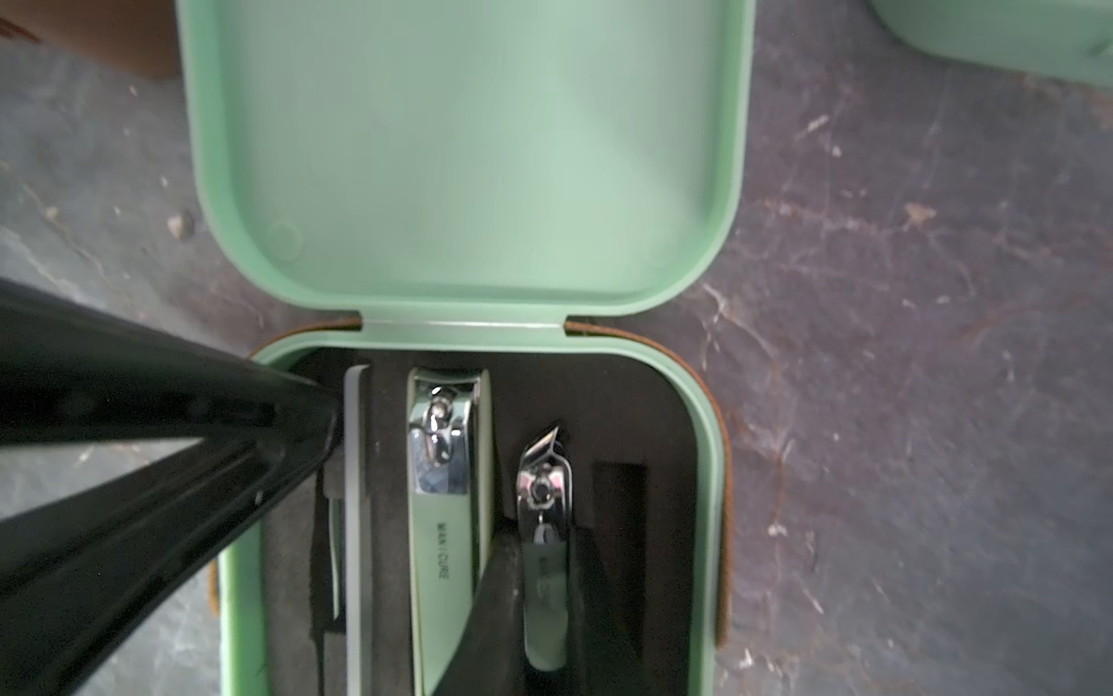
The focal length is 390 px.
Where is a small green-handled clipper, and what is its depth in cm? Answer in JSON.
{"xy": [450, 448], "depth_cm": 8.4}
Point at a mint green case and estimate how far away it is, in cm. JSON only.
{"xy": [469, 170], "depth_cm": 8.6}
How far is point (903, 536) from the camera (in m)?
0.093
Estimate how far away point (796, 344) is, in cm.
9.2
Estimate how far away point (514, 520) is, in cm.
9.0
